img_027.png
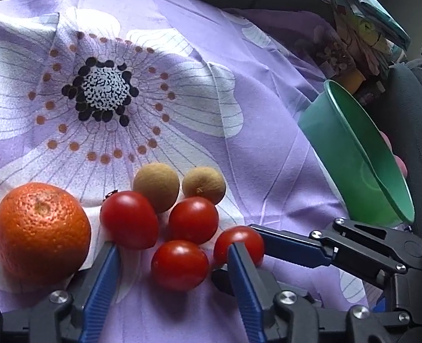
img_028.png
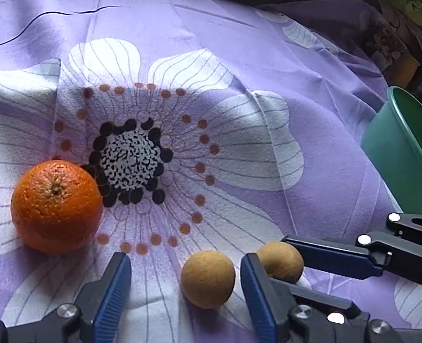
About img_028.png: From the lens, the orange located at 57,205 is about 9.1 centimetres away.
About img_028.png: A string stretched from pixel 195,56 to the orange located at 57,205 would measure 17.2 centimetres.
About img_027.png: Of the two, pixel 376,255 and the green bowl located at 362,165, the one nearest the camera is pixel 376,255.
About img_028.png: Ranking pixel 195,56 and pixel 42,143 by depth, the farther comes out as pixel 195,56.
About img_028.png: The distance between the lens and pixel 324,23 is 49.5 centimetres.
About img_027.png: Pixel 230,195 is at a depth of 18.4 centimetres.
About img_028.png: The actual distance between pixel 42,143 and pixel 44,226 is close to 5.2 centimetres.
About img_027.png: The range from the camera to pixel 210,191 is 15.1 centimetres.
